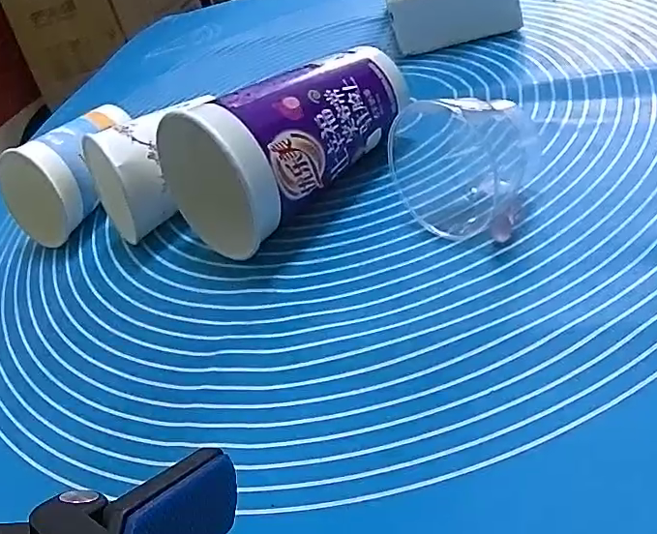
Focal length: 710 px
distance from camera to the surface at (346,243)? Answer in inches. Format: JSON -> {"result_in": 13.5}
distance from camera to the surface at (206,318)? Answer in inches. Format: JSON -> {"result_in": 13.0}
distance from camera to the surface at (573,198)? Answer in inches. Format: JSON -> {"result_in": 12.3}
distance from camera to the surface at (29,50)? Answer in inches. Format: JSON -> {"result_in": 41.7}
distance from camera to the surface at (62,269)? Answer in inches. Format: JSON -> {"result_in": 16.3}
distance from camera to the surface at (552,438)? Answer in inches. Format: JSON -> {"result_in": 8.7}
